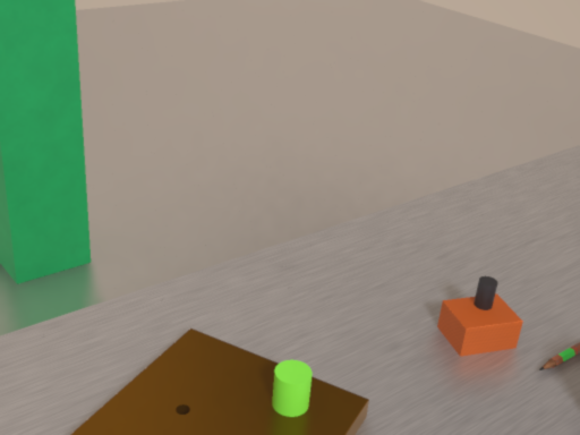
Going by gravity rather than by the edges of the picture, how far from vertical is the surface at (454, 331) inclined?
~0 deg

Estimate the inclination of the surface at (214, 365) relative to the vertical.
~90 deg

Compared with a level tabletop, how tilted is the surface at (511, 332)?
~90 deg

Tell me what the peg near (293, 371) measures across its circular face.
~3.0 cm

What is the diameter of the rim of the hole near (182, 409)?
~1.2 cm

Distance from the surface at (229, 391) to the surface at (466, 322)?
~24.0 cm

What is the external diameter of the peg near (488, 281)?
~1.8 cm

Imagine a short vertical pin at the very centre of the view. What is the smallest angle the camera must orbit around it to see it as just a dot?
~62 deg

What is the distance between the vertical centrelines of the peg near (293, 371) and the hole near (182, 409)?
~8.7 cm

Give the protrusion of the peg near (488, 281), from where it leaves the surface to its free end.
~2.8 cm

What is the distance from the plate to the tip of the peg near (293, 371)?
~3.3 cm

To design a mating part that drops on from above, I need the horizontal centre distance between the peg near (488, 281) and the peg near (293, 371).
~23.8 cm

